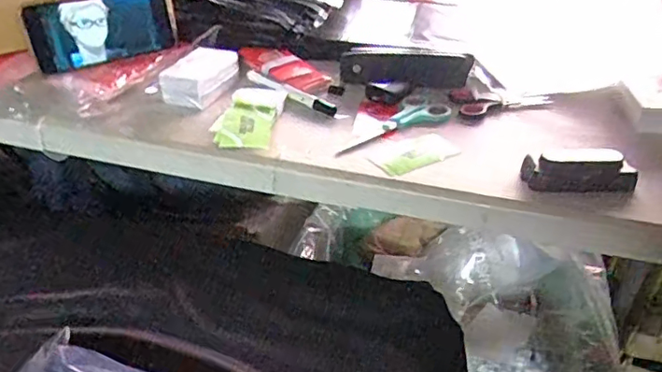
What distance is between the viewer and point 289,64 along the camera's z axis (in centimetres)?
74.2

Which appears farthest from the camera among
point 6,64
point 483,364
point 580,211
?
point 483,364

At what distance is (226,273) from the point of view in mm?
514

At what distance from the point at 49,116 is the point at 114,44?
0.405 feet

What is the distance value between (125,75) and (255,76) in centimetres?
15.3

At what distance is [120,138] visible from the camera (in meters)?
0.61

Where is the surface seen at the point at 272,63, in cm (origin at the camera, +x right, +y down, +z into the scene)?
(-7.6, -16.1, 73.9)

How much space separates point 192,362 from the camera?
0.45 metres

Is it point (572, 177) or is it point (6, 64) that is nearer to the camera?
point (572, 177)

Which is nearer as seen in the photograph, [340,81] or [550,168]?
[550,168]

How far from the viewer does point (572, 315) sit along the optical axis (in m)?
0.73

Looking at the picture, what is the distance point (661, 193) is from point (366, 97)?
1.127 feet

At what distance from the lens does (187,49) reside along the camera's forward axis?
76.0 cm

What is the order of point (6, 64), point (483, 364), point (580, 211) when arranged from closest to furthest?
1. point (580, 211)
2. point (6, 64)
3. point (483, 364)

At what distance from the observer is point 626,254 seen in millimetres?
515

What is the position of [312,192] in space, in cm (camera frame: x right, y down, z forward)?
(-1.9, 0.6, 57.3)

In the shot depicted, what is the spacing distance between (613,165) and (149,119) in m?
0.50

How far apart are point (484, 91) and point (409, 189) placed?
0.23m

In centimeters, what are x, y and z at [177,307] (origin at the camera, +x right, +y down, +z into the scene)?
(-13.2, 10.6, 49.1)

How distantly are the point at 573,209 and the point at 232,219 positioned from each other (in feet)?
1.97

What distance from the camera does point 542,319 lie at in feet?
2.52

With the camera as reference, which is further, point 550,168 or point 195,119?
point 195,119

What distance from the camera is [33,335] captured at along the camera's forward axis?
0.47 m
